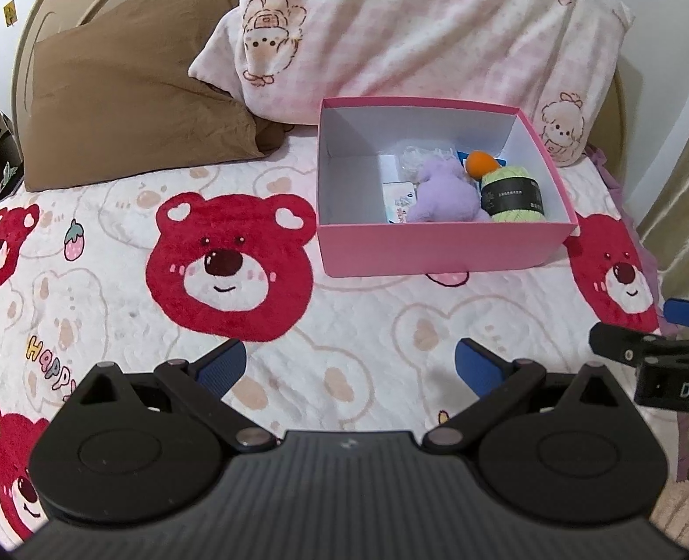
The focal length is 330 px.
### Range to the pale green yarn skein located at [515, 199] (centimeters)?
around 34.3 centimeters

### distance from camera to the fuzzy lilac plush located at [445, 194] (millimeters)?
around 352 millimeters

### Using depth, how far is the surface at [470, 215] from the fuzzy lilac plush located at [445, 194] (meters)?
around 0.038 meters

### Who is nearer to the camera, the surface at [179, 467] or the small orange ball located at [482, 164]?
the surface at [179, 467]

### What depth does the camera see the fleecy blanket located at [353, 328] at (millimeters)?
around 360 millimeters

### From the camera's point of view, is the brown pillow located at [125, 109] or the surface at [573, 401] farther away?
the brown pillow located at [125, 109]

